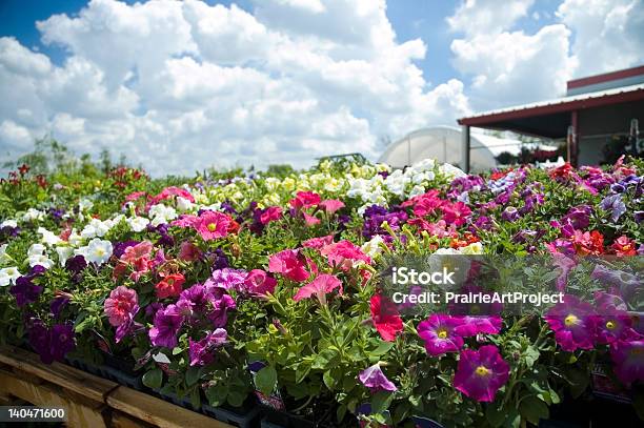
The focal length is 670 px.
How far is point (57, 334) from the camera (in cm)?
98.8
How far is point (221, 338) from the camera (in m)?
0.911
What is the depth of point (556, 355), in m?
0.876
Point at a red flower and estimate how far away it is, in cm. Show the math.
Position in the image: (385, 318)
Endpoints: (377, 294), (394, 340)
Apparent size = sqrt((394 - 377)**2 + (340 - 294)**2) = 49 px
Real size ~ 6.4 cm
Distance from the camera = focal length * real size / apparent size = 670 * 6.4 / 49 = 87.5 cm
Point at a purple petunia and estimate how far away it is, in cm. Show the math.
Position in the image: (481, 373)
Endpoints: (467, 395), (497, 348)
Apparent size = sqrt((497 - 467)**2 + (395 - 348)**2) = 56 px
Real size ~ 7.1 cm
Distance from the camera = focal length * real size / apparent size = 670 * 7.1 / 56 = 84.9 cm
